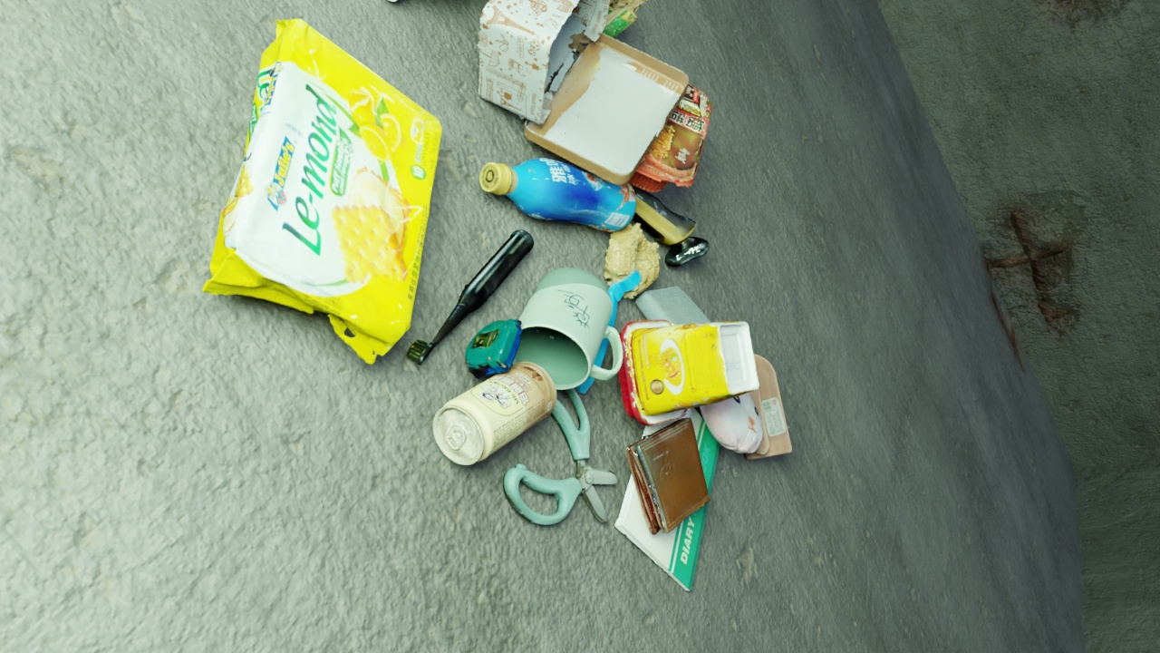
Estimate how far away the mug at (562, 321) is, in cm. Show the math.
Edges: (568, 268), (568, 390)
Physical size ≈ 12.3 cm
Size in the image = 390 − 268 = 122 px
Focal length ≈ 830 px
Depth = focal length × physical size ÷ size in the image = 830 × 12.3 ÷ 122 = 83.7 cm
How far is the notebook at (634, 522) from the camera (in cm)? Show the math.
Edges: (692, 409), (661, 569)
Physical size ≈ 19.1 cm
Size in the image = √((692 − 661)² + (569 − 409)²) = 163 px
Depth = focal length × physical size ÷ size in the image = 830 × 19.1 ÷ 163 = 97.3 cm
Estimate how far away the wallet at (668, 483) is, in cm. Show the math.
Edges: (643, 437), (673, 529)
Physical size ≈ 10.8 cm
Size in the image = √((673 − 643)² + (529 − 437)²) = 97 px
Depth = focal length × physical size ÷ size in the image = 830 × 10.8 ÷ 97 = 92.4 cm
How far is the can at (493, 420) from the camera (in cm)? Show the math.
Edges: (438, 447), (551, 379)
Physical size ≈ 11.9 cm
Size in the image = √((551 − 438)² + (447 − 379)²) = 132 px
Depth = focal length × physical size ÷ size in the image = 830 × 11.9 ÷ 132 = 74.8 cm
